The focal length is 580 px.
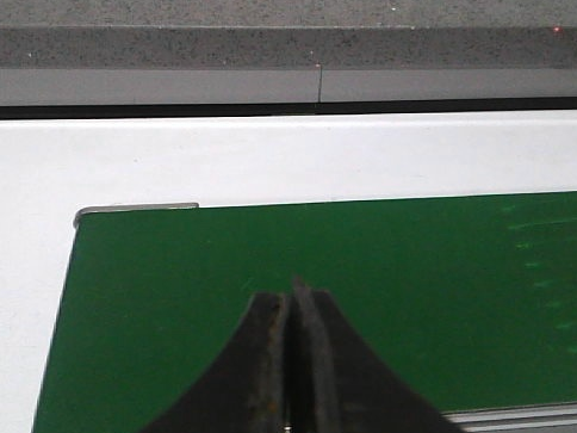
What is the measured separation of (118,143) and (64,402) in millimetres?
290

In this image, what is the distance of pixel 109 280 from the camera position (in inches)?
13.55

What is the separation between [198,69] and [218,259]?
23.6 centimetres

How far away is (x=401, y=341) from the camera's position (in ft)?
1.061

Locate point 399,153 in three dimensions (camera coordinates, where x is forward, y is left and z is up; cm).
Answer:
(53.7, -10.3, 5.8)

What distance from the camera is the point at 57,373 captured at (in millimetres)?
303

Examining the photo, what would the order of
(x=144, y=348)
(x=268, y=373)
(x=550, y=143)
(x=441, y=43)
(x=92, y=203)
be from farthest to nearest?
(x=550, y=143) > (x=441, y=43) > (x=92, y=203) > (x=144, y=348) > (x=268, y=373)

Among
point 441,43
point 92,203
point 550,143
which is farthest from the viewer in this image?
point 550,143

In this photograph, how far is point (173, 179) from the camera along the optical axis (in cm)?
50.2

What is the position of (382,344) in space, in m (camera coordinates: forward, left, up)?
(0.323, -0.051, -0.069)

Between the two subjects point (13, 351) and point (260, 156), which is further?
point (260, 156)

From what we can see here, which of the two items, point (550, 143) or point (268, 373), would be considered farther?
point (550, 143)

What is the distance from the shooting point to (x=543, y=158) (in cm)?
53.6

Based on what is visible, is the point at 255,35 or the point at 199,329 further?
the point at 255,35

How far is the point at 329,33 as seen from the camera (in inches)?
19.78

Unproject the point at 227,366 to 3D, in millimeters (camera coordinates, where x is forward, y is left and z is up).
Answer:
(85, 9, -22)

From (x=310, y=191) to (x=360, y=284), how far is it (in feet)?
0.538

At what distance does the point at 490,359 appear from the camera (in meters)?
0.318

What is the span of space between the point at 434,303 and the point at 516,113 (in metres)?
0.320

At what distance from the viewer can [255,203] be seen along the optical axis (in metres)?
0.487

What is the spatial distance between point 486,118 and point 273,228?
1.000ft

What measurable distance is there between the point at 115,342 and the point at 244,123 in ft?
0.964

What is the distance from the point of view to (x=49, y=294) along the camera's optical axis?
0.416 m
